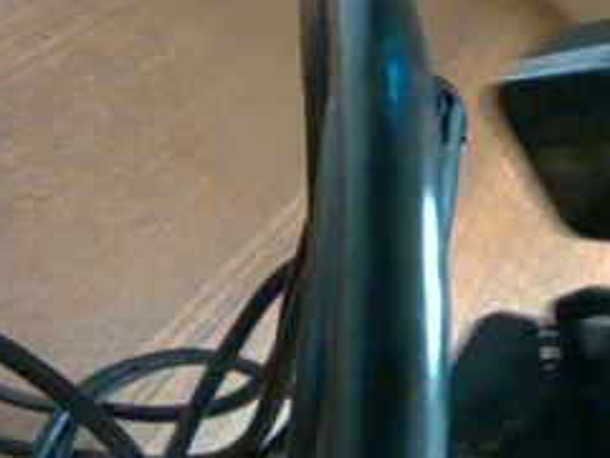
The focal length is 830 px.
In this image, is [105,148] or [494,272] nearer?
[105,148]

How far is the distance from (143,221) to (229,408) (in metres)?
0.103

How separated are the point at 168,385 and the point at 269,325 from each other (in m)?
0.067

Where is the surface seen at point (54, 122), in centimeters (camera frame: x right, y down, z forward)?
(-12.3, -5.3, 41.0)

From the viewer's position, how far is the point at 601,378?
0.186 metres

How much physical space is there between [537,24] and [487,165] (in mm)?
289

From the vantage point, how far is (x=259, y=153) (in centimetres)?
47.8

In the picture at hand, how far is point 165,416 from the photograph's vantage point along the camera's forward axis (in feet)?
1.130

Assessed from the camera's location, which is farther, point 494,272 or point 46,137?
point 494,272

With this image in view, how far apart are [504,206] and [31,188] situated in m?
0.338

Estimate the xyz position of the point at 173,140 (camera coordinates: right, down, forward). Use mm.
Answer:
(-70, -48, 447)

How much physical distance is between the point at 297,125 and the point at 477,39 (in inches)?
11.27

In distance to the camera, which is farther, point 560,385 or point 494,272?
point 494,272

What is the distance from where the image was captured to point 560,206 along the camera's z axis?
0.176m

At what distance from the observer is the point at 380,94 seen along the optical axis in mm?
70

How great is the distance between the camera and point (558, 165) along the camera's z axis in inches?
6.65

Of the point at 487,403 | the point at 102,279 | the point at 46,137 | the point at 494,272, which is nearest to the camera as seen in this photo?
the point at 487,403

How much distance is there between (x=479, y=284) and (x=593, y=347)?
1.080 ft

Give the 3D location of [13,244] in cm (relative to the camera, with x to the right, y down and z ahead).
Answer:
(-12.4, 0.6, 35.8)

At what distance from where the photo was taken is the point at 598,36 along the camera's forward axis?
0.162 m

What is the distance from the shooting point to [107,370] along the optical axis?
343mm

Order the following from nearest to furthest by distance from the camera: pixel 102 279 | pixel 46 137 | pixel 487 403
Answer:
1. pixel 487 403
2. pixel 102 279
3. pixel 46 137

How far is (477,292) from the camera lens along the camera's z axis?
0.509 m
